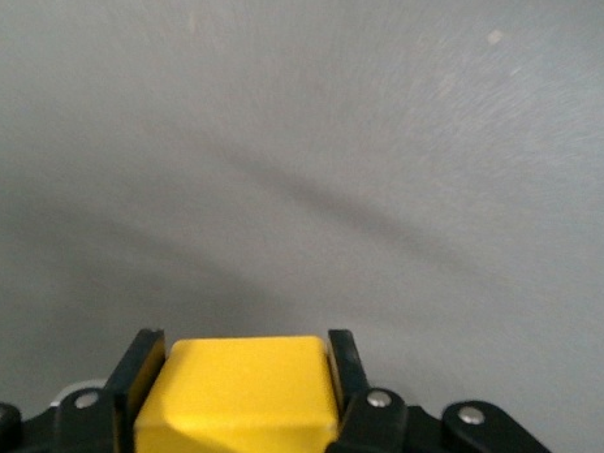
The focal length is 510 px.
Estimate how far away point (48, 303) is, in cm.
23.4
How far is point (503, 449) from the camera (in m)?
0.10
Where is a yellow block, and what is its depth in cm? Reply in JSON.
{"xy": [236, 419], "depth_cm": 11.8}
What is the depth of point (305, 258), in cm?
22.5
